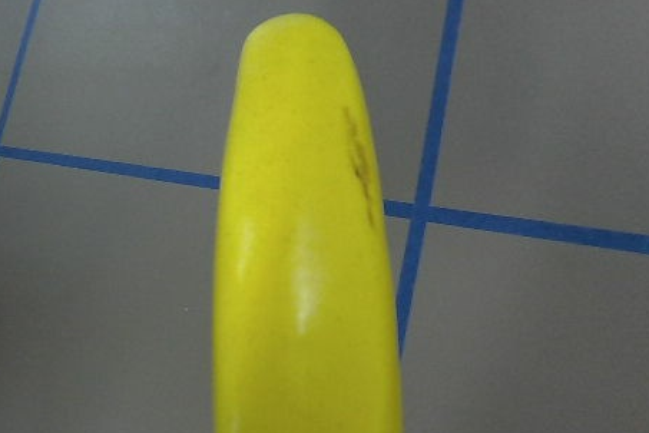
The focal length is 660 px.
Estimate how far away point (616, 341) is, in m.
0.34
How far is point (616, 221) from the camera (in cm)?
35.6
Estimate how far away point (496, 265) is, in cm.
38.1
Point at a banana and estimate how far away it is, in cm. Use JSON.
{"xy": [307, 376], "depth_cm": 12.6}
